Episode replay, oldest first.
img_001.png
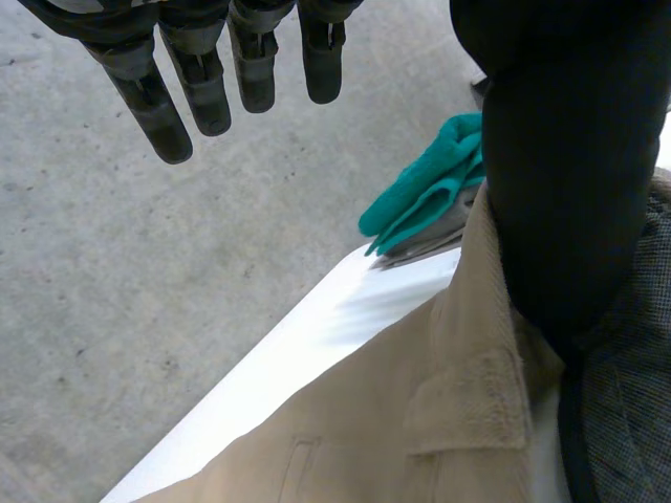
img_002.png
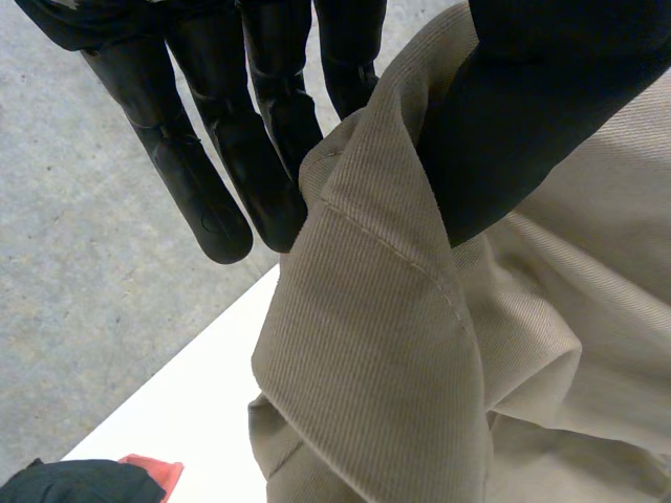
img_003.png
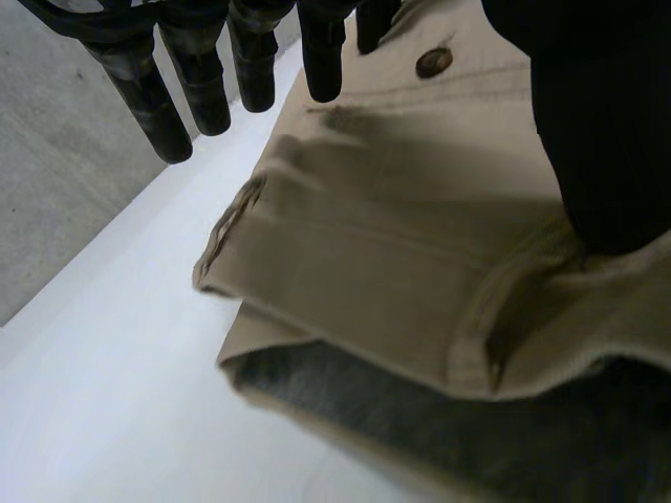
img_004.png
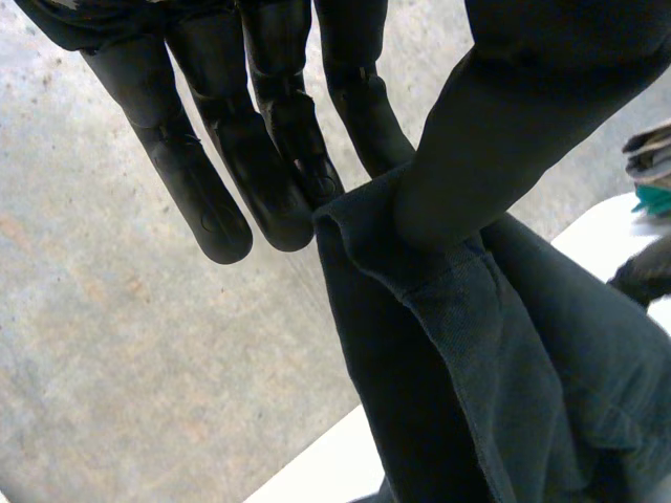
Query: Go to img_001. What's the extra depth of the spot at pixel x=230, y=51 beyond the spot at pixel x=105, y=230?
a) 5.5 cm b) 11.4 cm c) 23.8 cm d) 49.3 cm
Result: c
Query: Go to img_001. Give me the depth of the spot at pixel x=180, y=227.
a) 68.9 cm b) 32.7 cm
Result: a
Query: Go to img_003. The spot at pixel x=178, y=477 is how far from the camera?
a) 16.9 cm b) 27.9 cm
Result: a
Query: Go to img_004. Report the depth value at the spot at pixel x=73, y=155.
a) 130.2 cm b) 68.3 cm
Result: b
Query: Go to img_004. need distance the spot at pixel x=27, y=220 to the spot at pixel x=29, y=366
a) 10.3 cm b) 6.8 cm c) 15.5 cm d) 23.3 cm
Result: d
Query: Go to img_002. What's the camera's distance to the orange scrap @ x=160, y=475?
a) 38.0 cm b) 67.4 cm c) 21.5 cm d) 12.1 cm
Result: a
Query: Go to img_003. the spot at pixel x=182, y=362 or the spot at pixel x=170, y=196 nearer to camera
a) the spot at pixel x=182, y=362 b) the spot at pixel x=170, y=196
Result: a
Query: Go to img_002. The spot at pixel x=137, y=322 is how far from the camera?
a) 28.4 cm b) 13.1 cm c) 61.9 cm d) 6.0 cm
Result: c
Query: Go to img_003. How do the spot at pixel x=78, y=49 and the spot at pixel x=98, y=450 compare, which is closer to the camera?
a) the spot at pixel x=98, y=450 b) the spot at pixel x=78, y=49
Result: a
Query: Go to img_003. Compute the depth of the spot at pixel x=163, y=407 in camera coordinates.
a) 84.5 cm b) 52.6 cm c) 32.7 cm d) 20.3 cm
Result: d
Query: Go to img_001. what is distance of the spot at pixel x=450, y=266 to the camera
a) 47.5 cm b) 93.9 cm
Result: a
